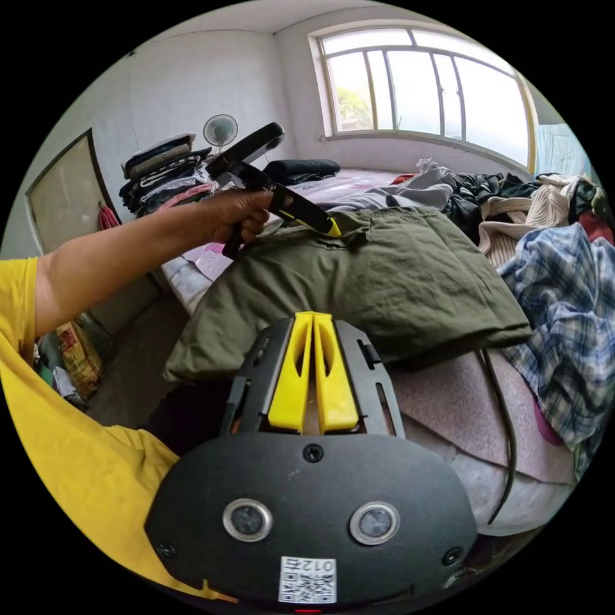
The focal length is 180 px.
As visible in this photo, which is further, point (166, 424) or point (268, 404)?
point (166, 424)

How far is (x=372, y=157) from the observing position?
186.3 centimetres

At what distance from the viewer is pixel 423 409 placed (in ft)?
0.49

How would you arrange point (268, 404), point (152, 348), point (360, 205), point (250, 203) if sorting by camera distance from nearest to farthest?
point (268, 404) → point (250, 203) → point (360, 205) → point (152, 348)

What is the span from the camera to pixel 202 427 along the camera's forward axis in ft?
1.16

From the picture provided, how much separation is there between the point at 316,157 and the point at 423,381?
3.36 meters

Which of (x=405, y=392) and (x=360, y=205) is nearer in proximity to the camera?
(x=405, y=392)

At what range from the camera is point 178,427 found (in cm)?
33.3

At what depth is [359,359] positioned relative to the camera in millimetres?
81

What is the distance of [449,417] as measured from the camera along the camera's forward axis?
0.14 metres

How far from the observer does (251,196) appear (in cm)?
20.3

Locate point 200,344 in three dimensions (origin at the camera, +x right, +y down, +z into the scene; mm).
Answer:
(-120, 36, 183)

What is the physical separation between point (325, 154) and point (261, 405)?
10.958 ft

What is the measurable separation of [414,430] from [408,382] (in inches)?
2.06

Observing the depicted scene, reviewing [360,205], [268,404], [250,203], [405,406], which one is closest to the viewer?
[268,404]

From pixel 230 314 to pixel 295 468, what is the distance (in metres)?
0.20

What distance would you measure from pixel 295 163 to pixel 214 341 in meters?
1.65

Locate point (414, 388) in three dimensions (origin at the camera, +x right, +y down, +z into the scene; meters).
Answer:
(0.119, 0.083, 0.165)

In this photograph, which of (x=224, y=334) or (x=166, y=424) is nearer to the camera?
(x=224, y=334)

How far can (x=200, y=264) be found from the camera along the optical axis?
1.449ft

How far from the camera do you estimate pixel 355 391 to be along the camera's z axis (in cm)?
6.7

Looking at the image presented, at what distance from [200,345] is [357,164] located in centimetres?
302.5

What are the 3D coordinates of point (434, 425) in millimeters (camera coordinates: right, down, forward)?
(133, 117, 135)
